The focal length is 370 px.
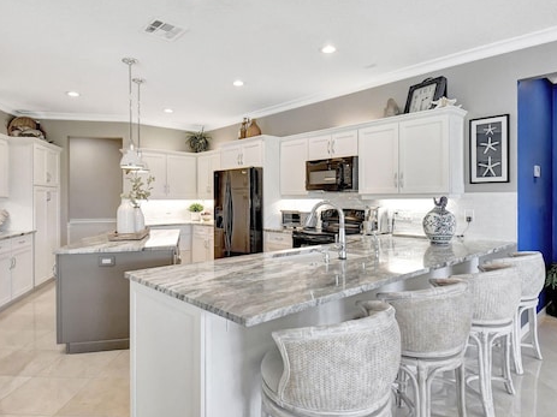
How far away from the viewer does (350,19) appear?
289 cm

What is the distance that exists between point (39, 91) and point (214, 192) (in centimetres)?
271

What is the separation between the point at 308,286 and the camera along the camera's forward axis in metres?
1.68

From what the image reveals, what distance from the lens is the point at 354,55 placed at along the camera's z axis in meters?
3.64

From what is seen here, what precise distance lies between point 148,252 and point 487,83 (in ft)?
11.6

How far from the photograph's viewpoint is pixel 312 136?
192 inches

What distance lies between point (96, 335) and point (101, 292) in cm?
39

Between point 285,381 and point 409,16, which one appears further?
point 409,16

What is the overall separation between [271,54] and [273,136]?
6.39ft

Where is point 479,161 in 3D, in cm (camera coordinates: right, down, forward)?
(194, -46, 364)

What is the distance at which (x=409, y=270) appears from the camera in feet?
6.65

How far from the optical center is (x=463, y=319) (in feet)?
5.95

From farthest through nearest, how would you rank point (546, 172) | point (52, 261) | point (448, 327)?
1. point (52, 261)
2. point (546, 172)
3. point (448, 327)

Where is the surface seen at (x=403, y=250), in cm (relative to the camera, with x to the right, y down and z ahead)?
(96, 32, 287)

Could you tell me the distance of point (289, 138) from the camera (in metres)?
5.17

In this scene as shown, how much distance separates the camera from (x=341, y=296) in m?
1.58

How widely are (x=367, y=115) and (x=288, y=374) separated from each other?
150 inches

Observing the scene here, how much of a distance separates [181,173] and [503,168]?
16.3 ft

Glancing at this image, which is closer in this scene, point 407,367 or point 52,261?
point 407,367

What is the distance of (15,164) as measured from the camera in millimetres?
4852

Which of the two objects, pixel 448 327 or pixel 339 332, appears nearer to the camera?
pixel 339 332

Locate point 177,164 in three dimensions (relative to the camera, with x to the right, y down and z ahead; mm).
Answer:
(-1839, -810, 6527)

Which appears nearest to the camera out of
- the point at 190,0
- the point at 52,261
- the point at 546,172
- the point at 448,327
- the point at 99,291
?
the point at 448,327
